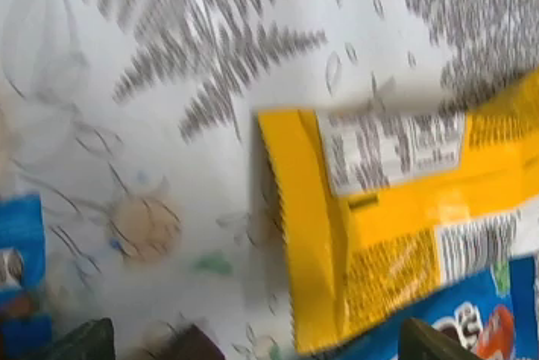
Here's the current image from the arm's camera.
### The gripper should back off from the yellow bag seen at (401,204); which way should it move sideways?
Left.

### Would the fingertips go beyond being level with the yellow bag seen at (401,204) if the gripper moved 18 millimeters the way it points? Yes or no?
No.

